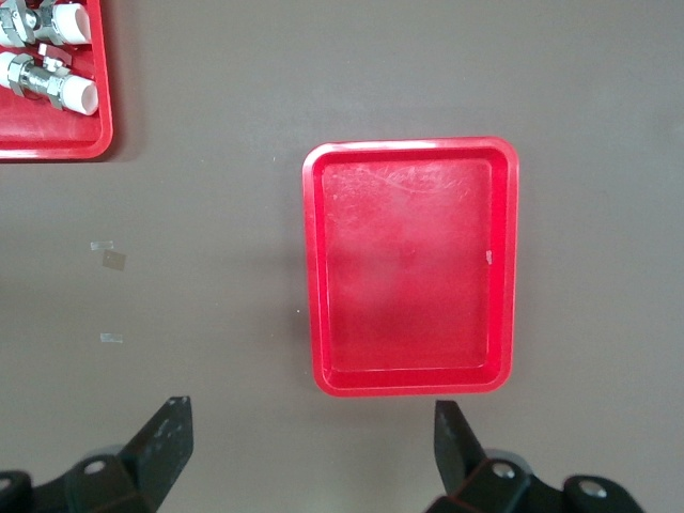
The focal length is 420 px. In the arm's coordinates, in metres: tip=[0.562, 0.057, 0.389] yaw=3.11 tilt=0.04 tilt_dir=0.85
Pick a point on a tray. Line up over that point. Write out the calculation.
Tray: pixel (412, 268)
Going straight down, the gripper lands at: (340, 259)
Gap right in the image ≈ 0.094 m
Gap up in the image ≈ -0.014 m
Image right, in the arm's axes = (cos(yaw), sin(yaw)) = (cos(3.11), sin(3.11)) = (-1.000, 0.032)
Image up, in the arm's axes = (-sin(yaw), cos(yaw)) = (-0.032, -1.000)
Move = gap right × image right + gap up × image up = 0.094 × (-1.000, 0.032) + (-0.014) × (-0.032, -1.000) = (-0.094, 0.017) m
Target = tip + move = (0.562, 0.057) + (-0.094, 0.017) = (0.468, 0.074) m
Length of the move = √((-0.094)² + 0.017²) = 0.096 m
Lined up to begin with (within 0.02 m)? 0.096 ≥ 0.02, so no
